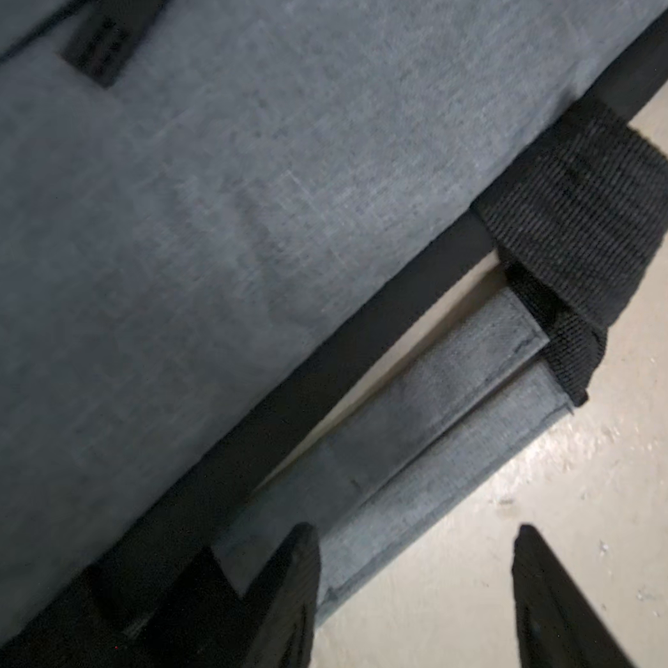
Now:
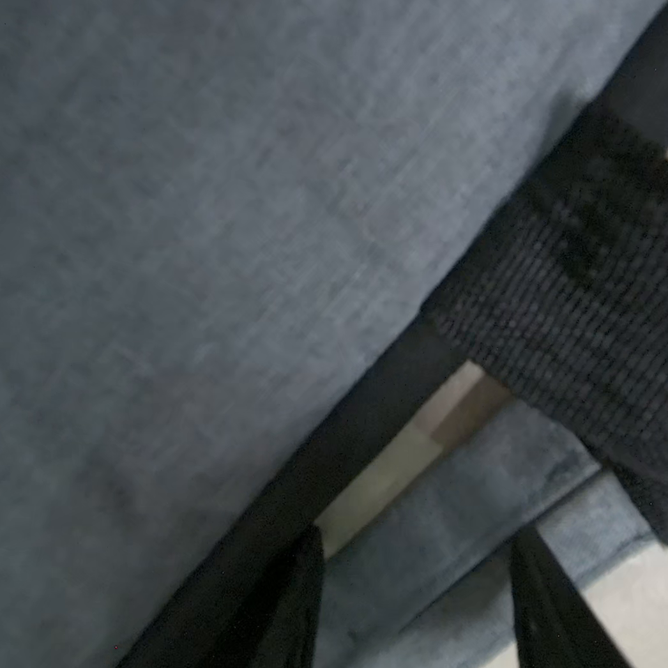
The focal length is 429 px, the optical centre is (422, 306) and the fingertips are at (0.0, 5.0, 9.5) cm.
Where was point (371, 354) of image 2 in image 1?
[438, 227]
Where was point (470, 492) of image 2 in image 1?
[458, 364]
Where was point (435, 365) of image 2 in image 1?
[473, 246]
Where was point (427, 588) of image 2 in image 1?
[417, 443]
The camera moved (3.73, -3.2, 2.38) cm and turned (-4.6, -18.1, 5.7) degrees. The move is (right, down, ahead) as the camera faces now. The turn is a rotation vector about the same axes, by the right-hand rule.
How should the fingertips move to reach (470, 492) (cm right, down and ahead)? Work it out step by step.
In image 1: (458, 364)
Lens distortion: small
With the camera's turn undone = (458, 364) rotated by (4.6, 18.1, -5.7) degrees = (607, 321)
Shift in y = 321 - 492 = -171 px
Pixels from centre = 321 - 306 = 15 px
Depth = (focal length * move down - pixels from centre * move ahead) / shift = (429 * (-3.2) - 15 * 2.38) / (-171) = (-1372.8 - 35.7) / (-171) = -1408.5 / (-171) = 8.2 cm
Right of the camera ~ 0.9 cm
Down from the camera ~ 3.3 cm
Offset = (right, down, depth) - fingertips = (0.9, 3.3, 8.2) - (0.0, 5.0, 9.5) = (0.9, -1.7, -1.3) cm
Between the fingers? no
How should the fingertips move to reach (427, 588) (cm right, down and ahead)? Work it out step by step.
In image 1: (417, 443)
Lens distortion: small
With the camera's turn undone = (417, 443) rotated by (4.6, 18.1, -5.7) degrees = (568, 405)
Shift in y = 405 - 588 = -183 px
Pixels from centre = 405 - 306 = 99 px
Depth = (focal length * move down - pixels from centre * move ahead) / shift = (429 * (-3.2) - 99 * 2.38) / (-183) = (-1372.8 - 235.62) / (-183) = -1608.42 / (-183) = 8.8 cm
Right of the camera ~ 0.1 cm
Down from the camera ~ 5.4 cm
Offset = (right, down, depth) - fingertips = (0.1, 5.4, 8.8) - (0.0, 5.0, 9.5) = (0.1, 0.4, -0.7) cm
Between the fingers? yes
